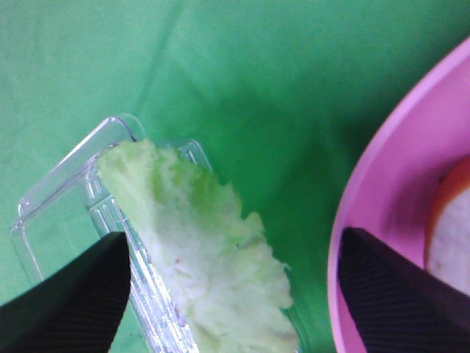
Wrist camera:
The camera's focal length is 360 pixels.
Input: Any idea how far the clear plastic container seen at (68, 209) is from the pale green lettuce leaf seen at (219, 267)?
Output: approximately 7.4 inches
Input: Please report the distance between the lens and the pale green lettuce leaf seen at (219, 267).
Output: approximately 4.9 inches
